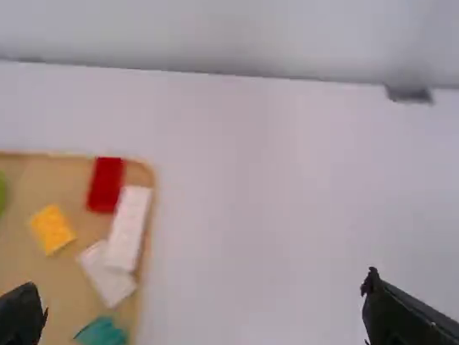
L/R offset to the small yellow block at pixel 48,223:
16.4 cm left
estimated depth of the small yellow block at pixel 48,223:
35.0 cm
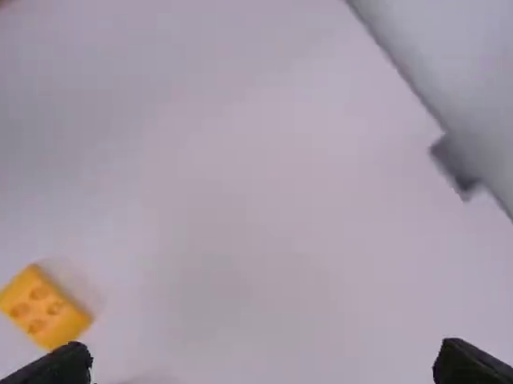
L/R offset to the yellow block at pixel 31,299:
16.1 cm left
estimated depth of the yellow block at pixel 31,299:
25.0 cm
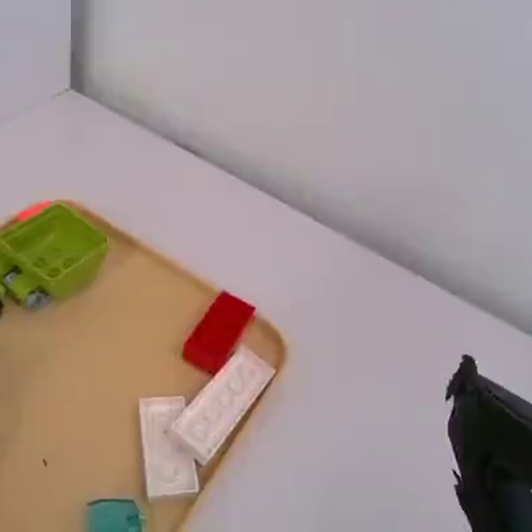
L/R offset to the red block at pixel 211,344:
1.2 cm right
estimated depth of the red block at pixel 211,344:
39.5 cm
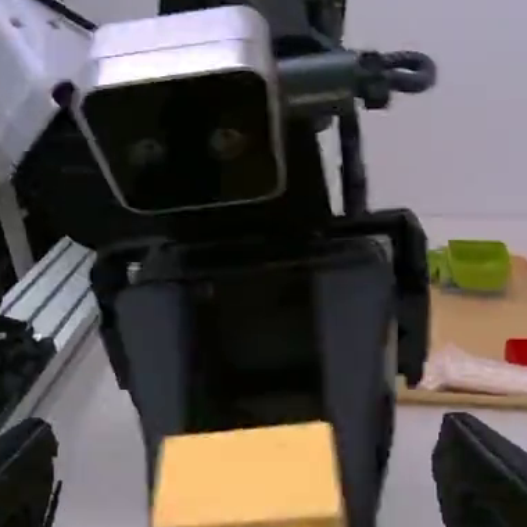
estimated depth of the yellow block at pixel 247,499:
8.8 cm
